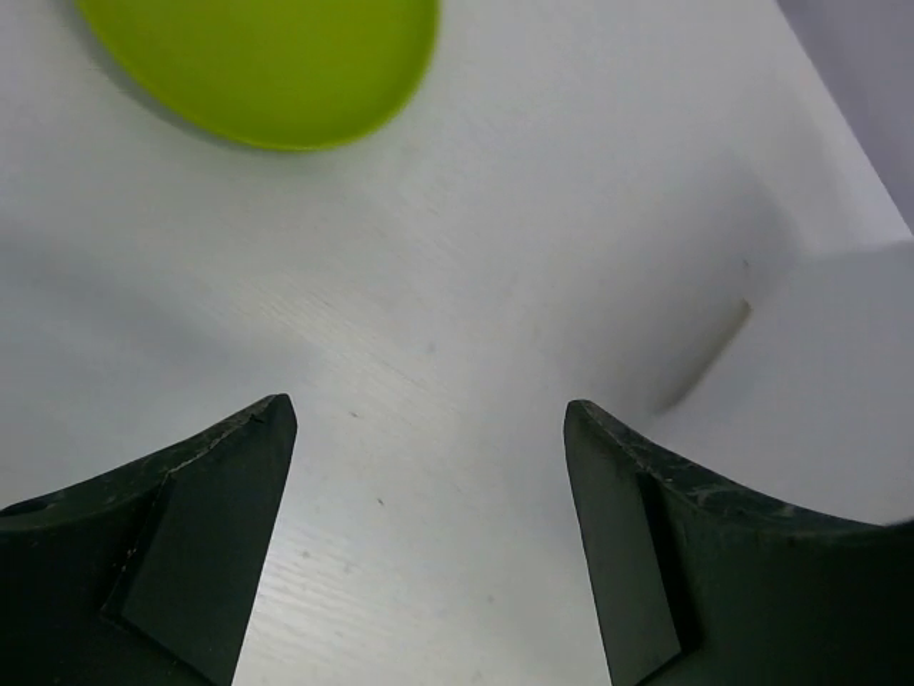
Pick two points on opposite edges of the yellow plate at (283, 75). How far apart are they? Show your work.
Real size ≈ 12.2 cm
Edge pixels: (132, 75), (422, 75)
Apparent size = 422 − 132 = 290 px
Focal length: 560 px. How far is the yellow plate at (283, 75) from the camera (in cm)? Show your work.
Depth = focal length × real size ÷ apparent size = 560 × 12.2 ÷ 290 = 23.6 cm
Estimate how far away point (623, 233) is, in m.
0.345
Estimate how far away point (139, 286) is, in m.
0.224
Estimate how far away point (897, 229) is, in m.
0.503
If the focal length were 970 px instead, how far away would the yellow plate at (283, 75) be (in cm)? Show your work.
Depth = focal length × real size ÷ apparent size = 970 × 12.2 ÷ 290 = 40.8 cm
